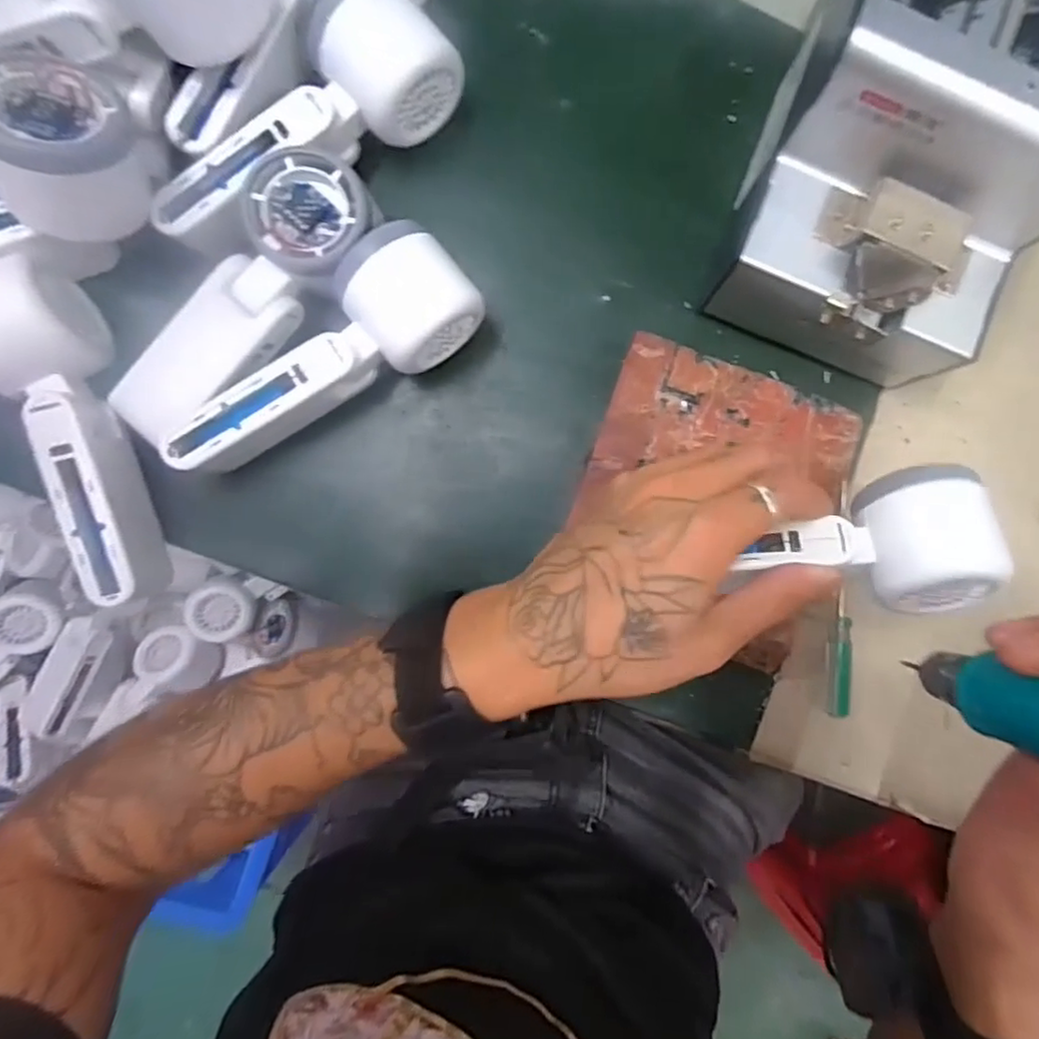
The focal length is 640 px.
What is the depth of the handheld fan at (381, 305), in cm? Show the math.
Endpoints: (183, 470), (424, 231)
Real span ≈ 17.2 cm
Apparent span = √((424 - 183)² + (470 - 231)²) = 339 px
Distance = focal length × real span / apparent span = 640 × 17.2 / 339 = 32.5 cm
